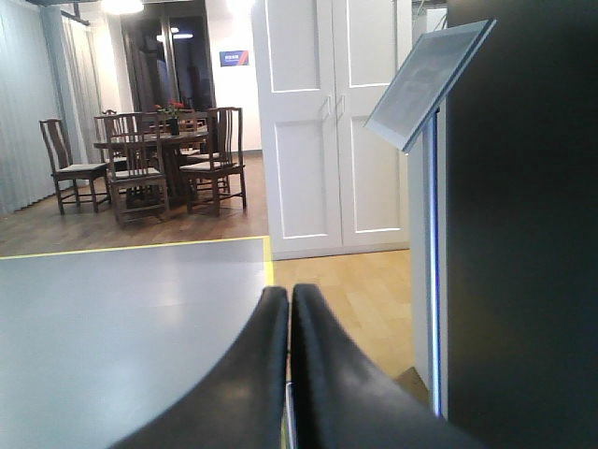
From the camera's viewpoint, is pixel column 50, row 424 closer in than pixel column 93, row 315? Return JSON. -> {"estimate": true}
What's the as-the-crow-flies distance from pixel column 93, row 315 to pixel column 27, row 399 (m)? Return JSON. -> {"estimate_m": 0.72}
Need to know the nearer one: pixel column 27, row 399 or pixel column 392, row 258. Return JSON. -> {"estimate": "pixel column 27, row 399"}
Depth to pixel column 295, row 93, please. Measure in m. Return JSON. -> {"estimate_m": 2.87}
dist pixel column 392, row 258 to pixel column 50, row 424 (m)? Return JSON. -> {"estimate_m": 2.04}
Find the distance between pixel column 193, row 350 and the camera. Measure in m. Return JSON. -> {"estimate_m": 2.06}
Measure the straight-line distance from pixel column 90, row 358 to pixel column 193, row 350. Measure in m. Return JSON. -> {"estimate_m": 0.46}
